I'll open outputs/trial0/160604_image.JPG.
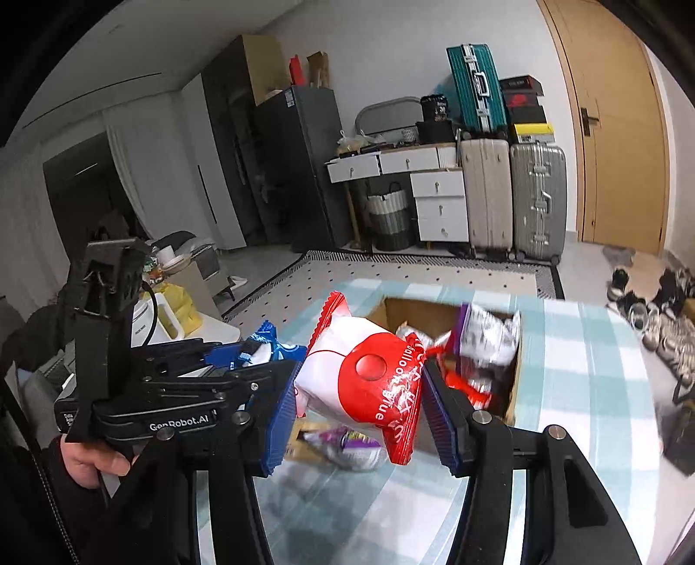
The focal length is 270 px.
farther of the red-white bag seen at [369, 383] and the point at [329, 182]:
the point at [329, 182]
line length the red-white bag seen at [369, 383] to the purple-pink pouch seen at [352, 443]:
0.2 m
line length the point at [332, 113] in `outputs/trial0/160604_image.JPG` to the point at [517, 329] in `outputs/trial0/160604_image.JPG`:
2.6 m
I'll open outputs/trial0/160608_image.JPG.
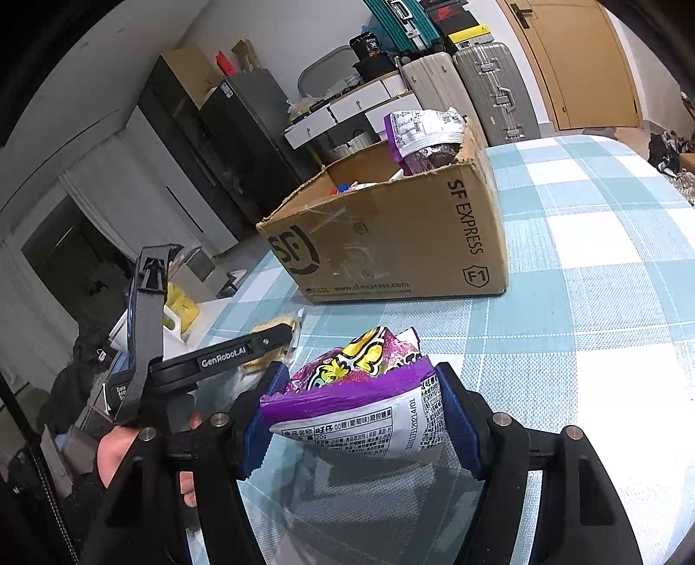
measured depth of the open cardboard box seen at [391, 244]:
0.2 m
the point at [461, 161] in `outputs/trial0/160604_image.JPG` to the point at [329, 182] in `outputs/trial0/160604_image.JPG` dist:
1.2 m
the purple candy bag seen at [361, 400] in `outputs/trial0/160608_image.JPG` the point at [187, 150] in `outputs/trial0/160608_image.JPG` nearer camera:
the purple candy bag seen at [361, 400] in `outputs/trial0/160608_image.JPG`
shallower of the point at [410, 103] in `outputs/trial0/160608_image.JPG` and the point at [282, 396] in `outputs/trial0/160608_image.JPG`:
the point at [282, 396] in `outputs/trial0/160608_image.JPG`
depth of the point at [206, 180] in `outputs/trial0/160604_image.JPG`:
3.0 m
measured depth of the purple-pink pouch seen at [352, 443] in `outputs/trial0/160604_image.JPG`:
0.3 m
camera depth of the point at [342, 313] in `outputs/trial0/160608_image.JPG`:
0.3 m
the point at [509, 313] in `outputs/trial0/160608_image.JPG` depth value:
0.2 m
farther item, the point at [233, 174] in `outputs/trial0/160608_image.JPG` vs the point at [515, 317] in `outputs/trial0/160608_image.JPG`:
the point at [233, 174] in `outputs/trial0/160608_image.JPG`
